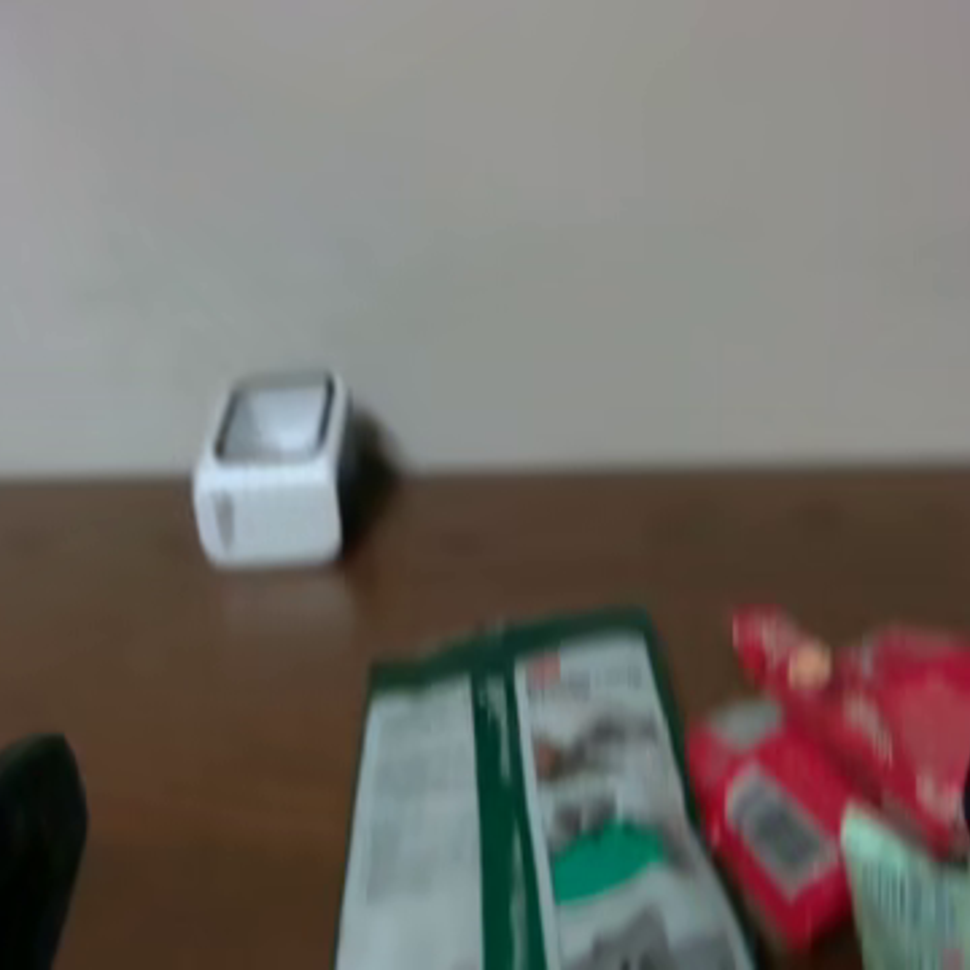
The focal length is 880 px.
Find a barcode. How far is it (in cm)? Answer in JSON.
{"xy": [790, 847], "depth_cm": 28.2}
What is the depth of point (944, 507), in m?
0.532
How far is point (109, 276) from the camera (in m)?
0.629
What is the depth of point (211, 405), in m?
0.663
